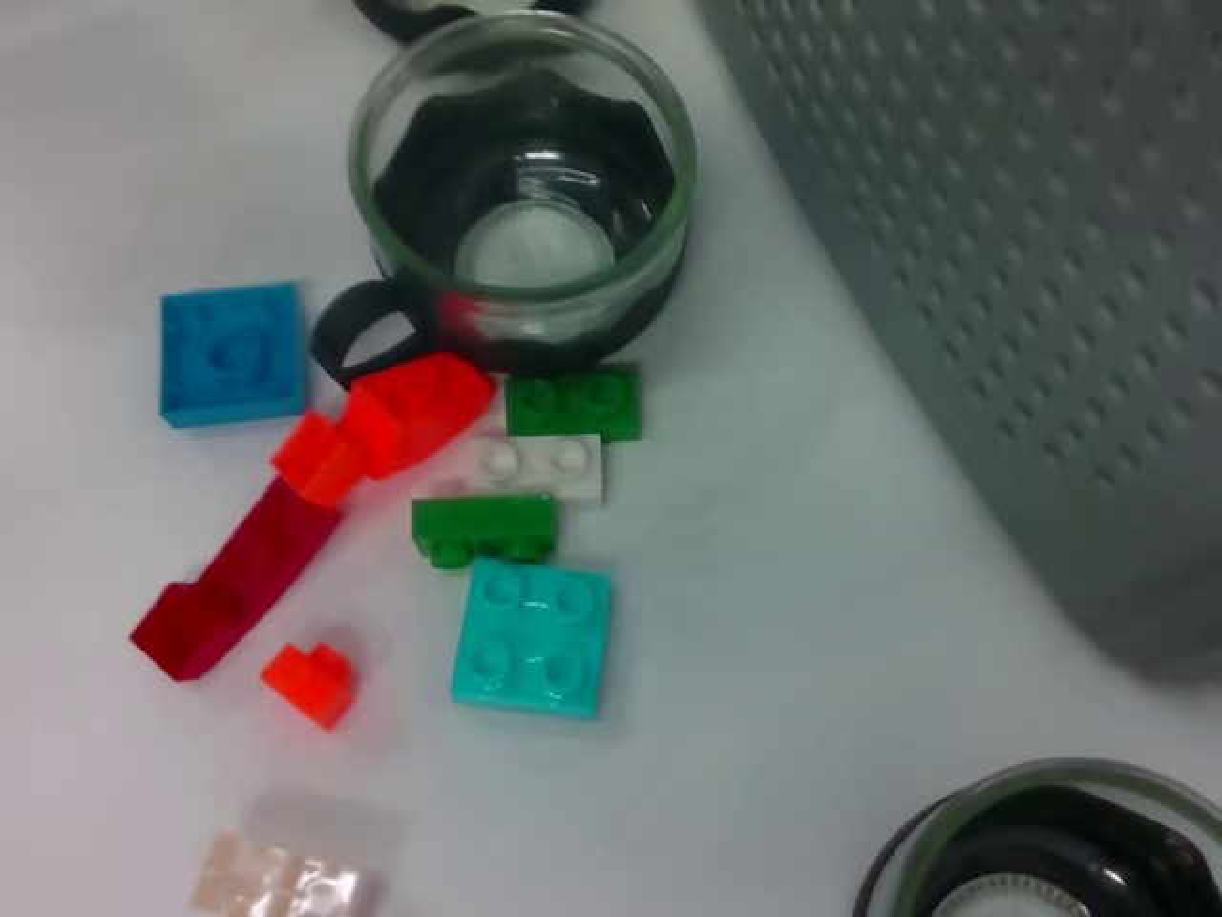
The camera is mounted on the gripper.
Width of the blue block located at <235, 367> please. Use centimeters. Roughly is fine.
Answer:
3 centimeters.
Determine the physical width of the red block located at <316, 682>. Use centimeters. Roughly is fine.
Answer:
2 centimeters.
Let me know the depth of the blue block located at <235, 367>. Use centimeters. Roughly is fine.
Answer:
28 centimeters.
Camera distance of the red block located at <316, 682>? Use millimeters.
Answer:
247 millimeters.
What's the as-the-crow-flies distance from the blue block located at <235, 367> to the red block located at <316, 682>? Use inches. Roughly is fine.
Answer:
3 inches.
